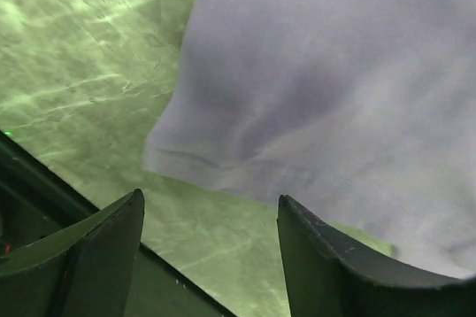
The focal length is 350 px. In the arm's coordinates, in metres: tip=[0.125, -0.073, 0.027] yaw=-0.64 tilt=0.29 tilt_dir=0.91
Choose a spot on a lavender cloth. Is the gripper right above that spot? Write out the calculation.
Lavender cloth: at (341, 87)
Going straight down, the gripper lands at: (211, 171)
Gap right in the image: about 0.054 m
Gap up in the image: about 0.044 m
Image right, in the arm's axes = (cos(yaw), sin(yaw)) = (cos(-0.64), sin(-0.64)) = (0.802, -0.597)
Image up, in the arm's axes = (-sin(yaw), cos(yaw)) = (0.597, 0.802)
Move = gap right * image right + gap up * image up = 0.054 * (0.802, -0.597) + 0.044 * (0.597, 0.802) = (0.070, 0.003) m
New position = tip + move = (0.125, -0.073) + (0.070, 0.003) = (0.195, -0.070) m
Distance to move = sqrt(0.070^2 + 0.003^2) = 0.070 m
Lined up (within 0.02 m)? 0.070 >= 0.02, so no
